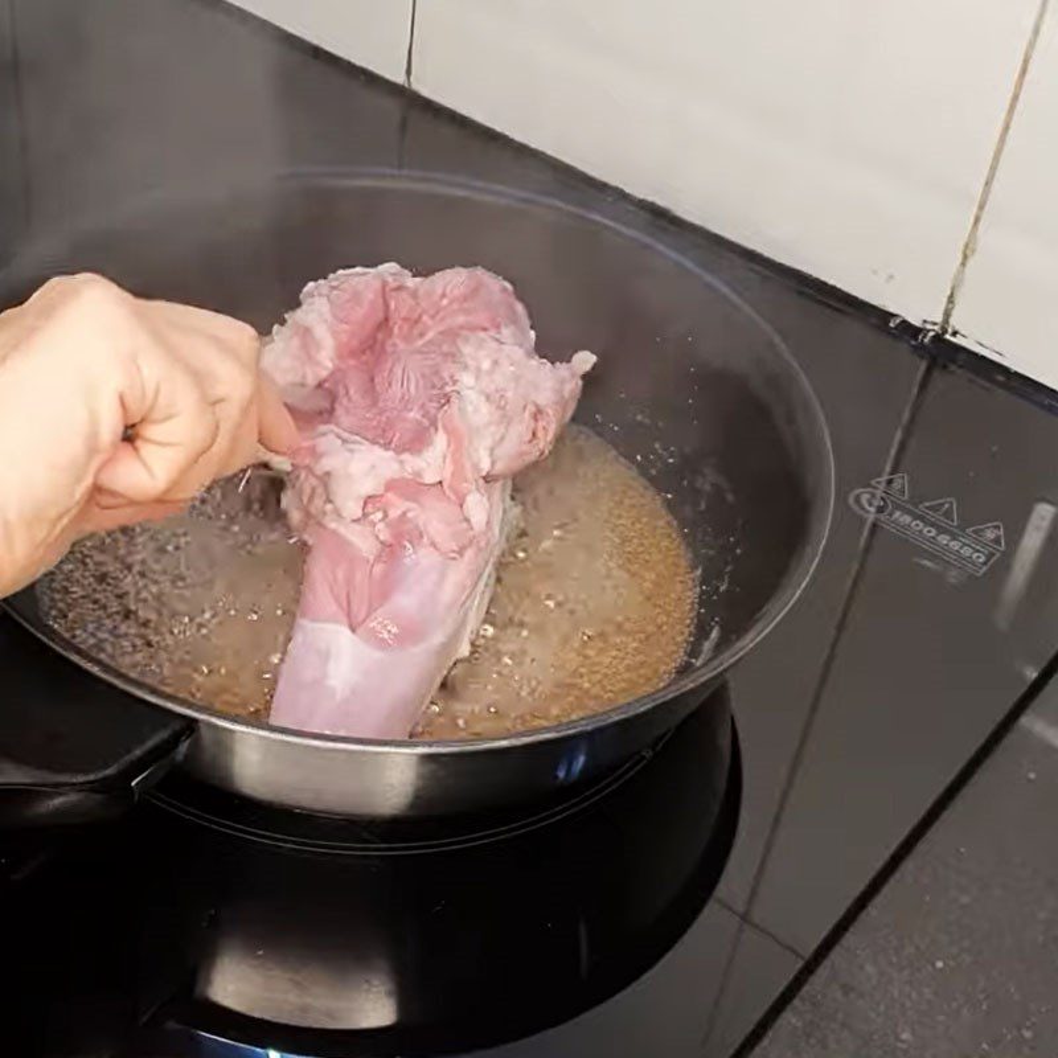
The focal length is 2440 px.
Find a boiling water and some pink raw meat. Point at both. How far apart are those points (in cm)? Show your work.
Boiling water: at (528, 639), depth ≈ 85.4 cm
Pink raw meat: at (402, 479), depth ≈ 81.3 cm
Offset across the image ≈ 6.9 cm
Depth offset = 85.4 - 81.3 = 4.1 cm
Total distance = sqrt(offset across the image^2 + depth offset^2) = sqrt(6.9^2 + 4.1^2) = 8.0 cm
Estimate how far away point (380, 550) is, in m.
0.806
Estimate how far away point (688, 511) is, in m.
0.916
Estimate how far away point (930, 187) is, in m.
0.923
